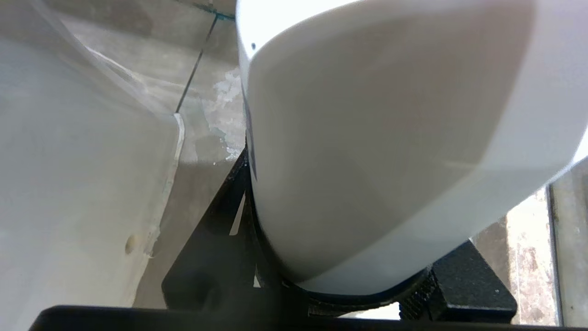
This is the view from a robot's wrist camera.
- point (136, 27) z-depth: 0.343 m
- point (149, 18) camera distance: 0.350 m
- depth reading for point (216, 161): 0.308 m
